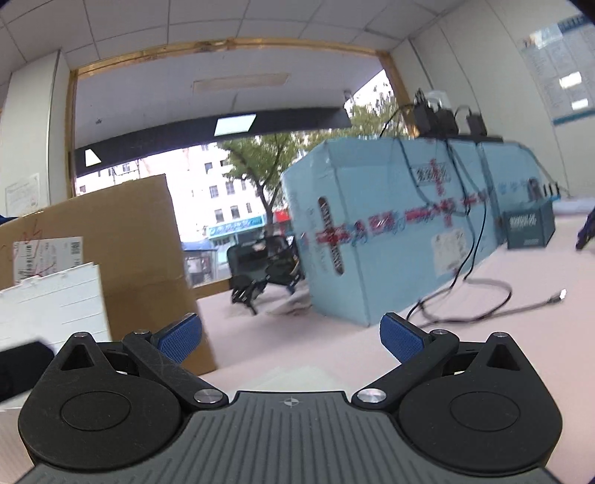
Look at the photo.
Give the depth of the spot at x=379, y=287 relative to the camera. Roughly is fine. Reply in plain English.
The range from the camera to the spot at x=379, y=287 is 40 centimetres.
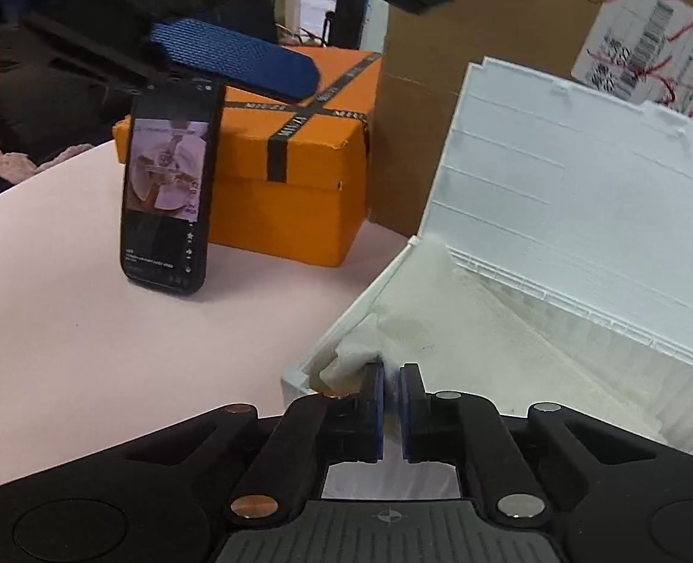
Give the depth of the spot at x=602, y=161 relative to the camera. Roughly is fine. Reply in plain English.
The range from the camera to the spot at x=602, y=161 is 18 centimetres.
